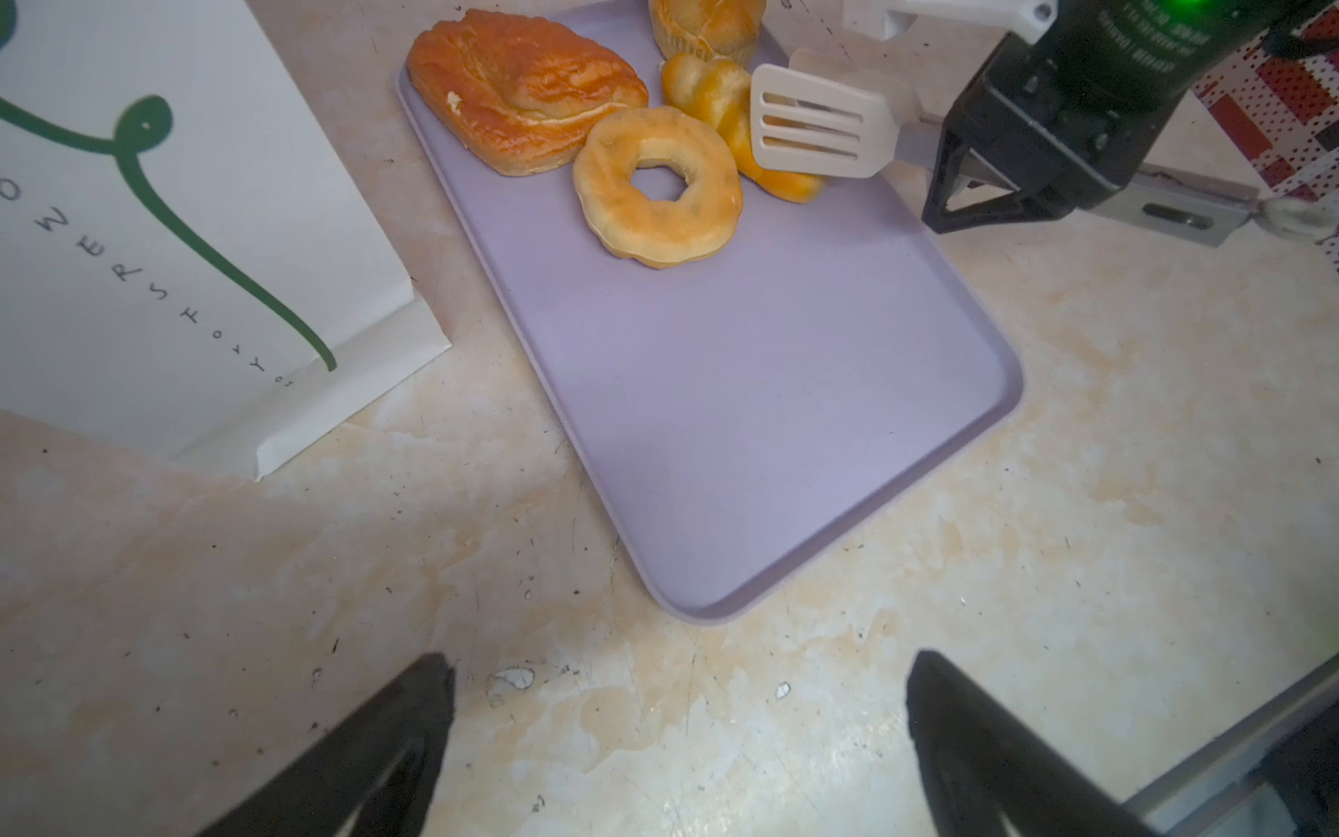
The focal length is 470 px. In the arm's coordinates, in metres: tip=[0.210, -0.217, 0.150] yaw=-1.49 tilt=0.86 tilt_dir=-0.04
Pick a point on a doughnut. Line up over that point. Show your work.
Doughnut: pixel (662, 234)
Where the gripper would land: (634, 647)
Gap right in the picture ~ 0.008 m
Gap up in the picture ~ 0.202 m
Picture right, in the arm's axes = (cos(yaw), sin(yaw)) = (cos(-1.49), sin(-1.49)) = (0.081, -0.997)
Picture up, in the arm's axes = (-sin(yaw), cos(yaw)) = (0.997, 0.081)
Move = gap right * picture right + gap up * picture up = 0.008 * (0.081, -0.997) + 0.202 * (0.997, 0.081) = (0.202, 0.008) m
Goal = tip + move = (0.210, -0.217) + (0.202, 0.008) = (0.412, -0.209) m
Distance to move = sqrt(0.202**2 + 0.008**2) = 0.202 m
Lined up to begin with (within 0.02 m)? 0.202 >= 0.02, so no
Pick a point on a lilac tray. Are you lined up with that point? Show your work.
Lilac tray: pixel (764, 381)
Where the gripper would land: (634, 647)
Gap right in the picture ~ 0.072 m
Gap up in the picture ~ 0.132 m
Picture right, in the arm's axes = (cos(yaw), sin(yaw)) = (cos(-1.49), sin(-1.49)) = (0.081, -0.997)
Picture up, in the arm's axes = (-sin(yaw), cos(yaw)) = (0.997, 0.081)
Move = gap right * picture right + gap up * picture up = 0.072 * (0.081, -0.997) + 0.132 * (0.997, 0.081) = (0.137, -0.061) m
Goal = tip + move = (0.210, -0.217) + (0.137, -0.061) = (0.347, -0.278) m
Distance to move = sqrt(0.137**2 + (-0.061)**2) = 0.150 m
Lined up (within 0.02 m)? 0.150 >= 0.02, so no
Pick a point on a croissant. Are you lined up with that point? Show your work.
Croissant: pixel (704, 88)
Where the gripper would land: (634, 647)
Gap right in the picture ~ 0.034 m
Gap up in the picture ~ 0.306 m
Picture right, in the arm's axes = (cos(yaw), sin(yaw)) = (cos(-1.49), sin(-1.49)) = (0.081, -0.997)
Picture up, in the arm's axes = (-sin(yaw), cos(yaw)) = (0.997, 0.081)
Move = gap right * picture right + gap up * picture up = 0.034 * (0.081, -0.997) + 0.306 * (0.997, 0.081) = (0.308, -0.009) m
Goal = tip + move = (0.210, -0.217) + (0.308, -0.009) = (0.518, -0.226) m
Distance to move = sqrt(0.308**2 + (-0.009)**2) = 0.308 m
Lined up (within 0.02 m)? 0.308 >= 0.02, so no
